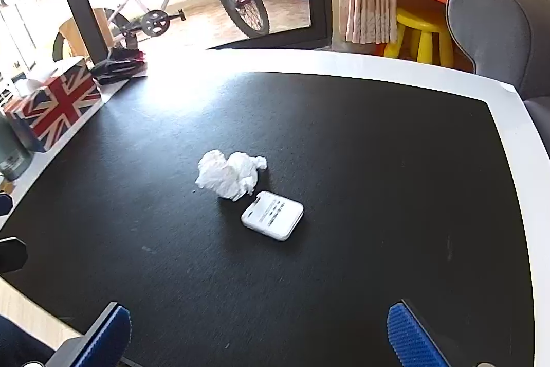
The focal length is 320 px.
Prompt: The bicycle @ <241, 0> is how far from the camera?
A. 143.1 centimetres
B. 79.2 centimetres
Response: A

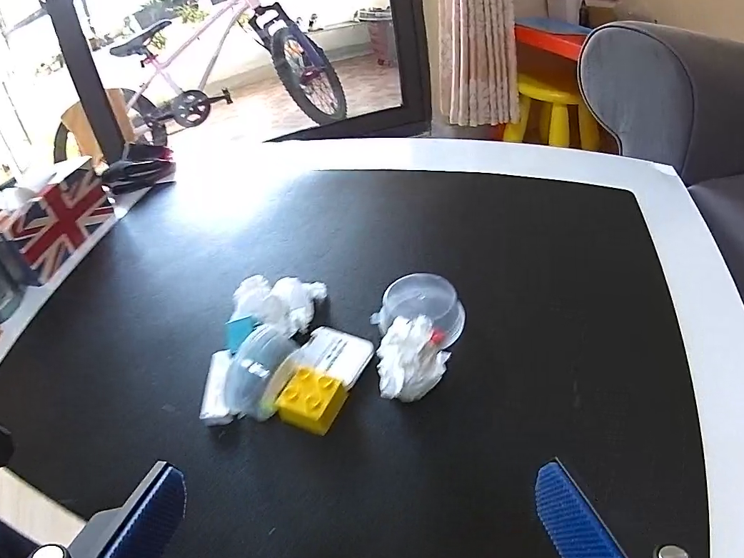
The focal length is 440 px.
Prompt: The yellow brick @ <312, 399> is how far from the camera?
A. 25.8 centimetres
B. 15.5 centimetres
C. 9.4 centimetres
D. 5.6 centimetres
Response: A

